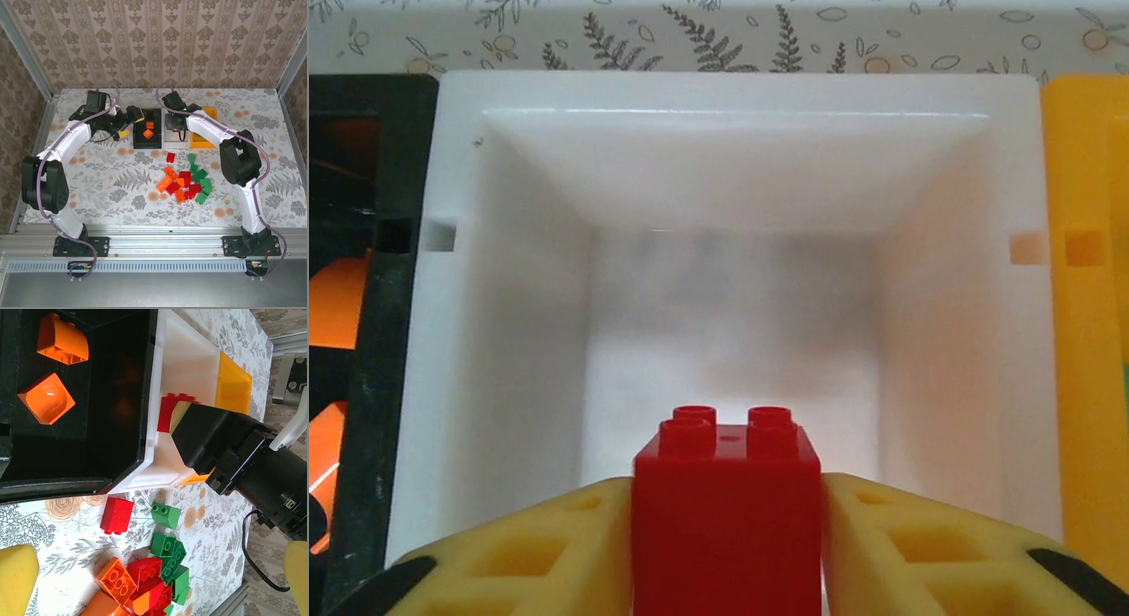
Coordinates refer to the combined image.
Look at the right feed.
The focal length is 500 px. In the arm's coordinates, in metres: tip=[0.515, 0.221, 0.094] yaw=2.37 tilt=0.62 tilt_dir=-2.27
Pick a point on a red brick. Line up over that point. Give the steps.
Red brick: pixel (726, 507)
Going straight down, the gripper lands at: (729, 498)
Offset right in the picture ≈ 0.001 m
Offset up in the picture ≈ 0.001 m
Picture right, in the arm's axes = (cos(yaw), sin(yaw)) = (cos(2.37), sin(2.37)) = (-0.717, 0.697)
Picture up, in the arm's axes = (-sin(yaw), cos(yaw)) = (-0.697, -0.717)
Move = offset right × picture right + offset up × picture up = 0.001 × (-0.717, 0.697) + 0.001 × (-0.697, -0.717) = (-0.001, 0.000) m
Target = tip + move = (0.515, 0.221) + (-0.001, 0.000) = (0.514, 0.221) m
Distance to move = √((-0.001)² + 0.000²) = 0.001 m
Lined up already (within 0.02 m)? 0.001 < 0.02, so yes
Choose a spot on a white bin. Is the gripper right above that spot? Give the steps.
White bin: pixel (514, 283)
Going straight down, the gripper lands at: (729, 498)
Offset right in the picture ≈ -0.050 m
Offset up in the picture ≈ 0.046 m
Picture right, in the arm's axes = (cos(yaw), sin(yaw)) = (cos(2.37), sin(2.37)) = (-0.717, 0.697)
Picture up, in the arm's axes = (-sin(yaw), cos(yaw)) = (-0.697, -0.717)
Move = offset right × picture right + offset up × picture up = -0.050 × (-0.717, 0.697) + 0.046 × (-0.697, -0.717) = (0.004, -0.068) m
Target = tip + move = (0.515, 0.221) + (0.004, -0.068) = (0.519, 0.153) m
Distance to move = √(0.004² + (-0.068)²) = 0.068 m
Lined up (within 0.02 m)? 0.068 ≥ 0.02, so no
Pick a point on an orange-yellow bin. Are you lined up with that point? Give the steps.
Orange-yellow bin: pixel (1085, 321)
Going straight down, the gripper lands at: (729, 498)
Offset right in the picture ≈ 0.065 m
Offset up in the picture ≈ 0.031 m
Picture right, in the arm's axes = (cos(yaw), sin(yaw)) = (cos(2.37), sin(2.37)) = (-0.717, 0.697)
Picture up, in the arm's axes = (-sin(yaw), cos(yaw)) = (-0.697, -0.717)
Move = offset right × picture right + offset up × picture up = 0.065 × (-0.717, 0.697) + 0.031 × (-0.697, -0.717) = (-0.068, 0.023) m
Target = tip + move = (0.515, 0.221) + (-0.068, 0.023) = (0.447, 0.244) m
Distance to move = √((-0.068)² + 0.023²) = 0.072 m
Lined up (within 0.02 m)? 0.072 ≥ 0.02, so no
